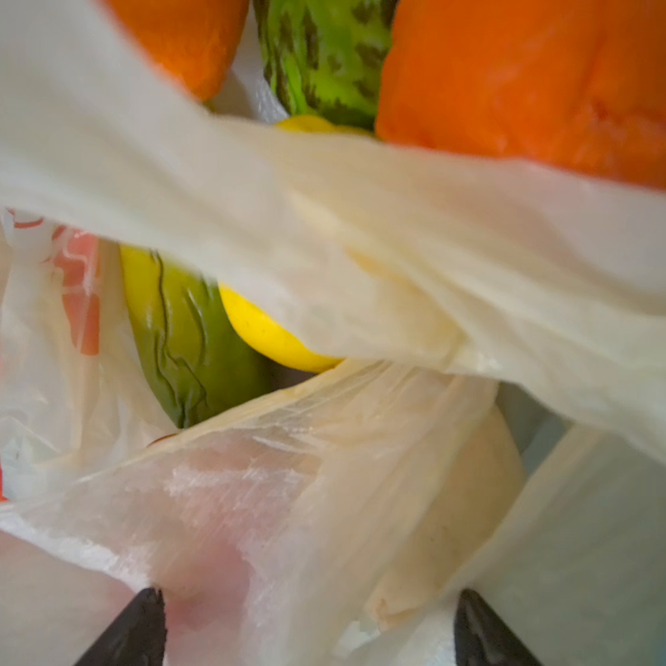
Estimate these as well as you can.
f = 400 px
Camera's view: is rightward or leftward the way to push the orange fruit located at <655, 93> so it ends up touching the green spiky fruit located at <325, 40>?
leftward
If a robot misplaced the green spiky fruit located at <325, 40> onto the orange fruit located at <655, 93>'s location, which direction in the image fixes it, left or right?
left
